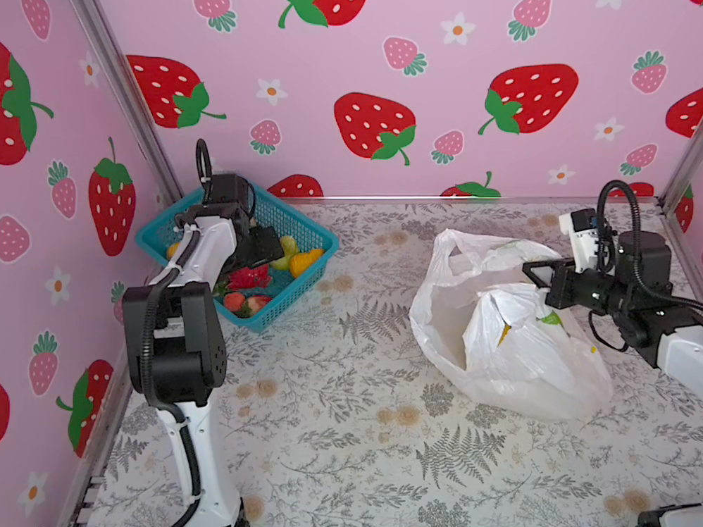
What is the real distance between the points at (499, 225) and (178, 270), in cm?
78.4
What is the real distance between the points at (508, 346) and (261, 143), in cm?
73.8
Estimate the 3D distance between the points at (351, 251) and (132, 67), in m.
0.569
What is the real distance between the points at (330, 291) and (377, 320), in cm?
12.5
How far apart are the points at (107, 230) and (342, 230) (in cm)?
47.3
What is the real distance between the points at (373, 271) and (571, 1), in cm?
64.1
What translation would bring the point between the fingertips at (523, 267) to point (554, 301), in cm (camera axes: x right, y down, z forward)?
2.2, 4.7, -9.4
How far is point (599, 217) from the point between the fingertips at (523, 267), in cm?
15.8
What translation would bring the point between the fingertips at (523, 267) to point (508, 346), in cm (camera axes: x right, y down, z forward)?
-5.1, 10.7, -12.3
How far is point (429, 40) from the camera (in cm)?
97.4
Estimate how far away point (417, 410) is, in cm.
91.4
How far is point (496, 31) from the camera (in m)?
0.964
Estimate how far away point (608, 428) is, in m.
0.890
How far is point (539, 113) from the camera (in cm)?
110.1
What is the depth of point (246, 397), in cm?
93.3
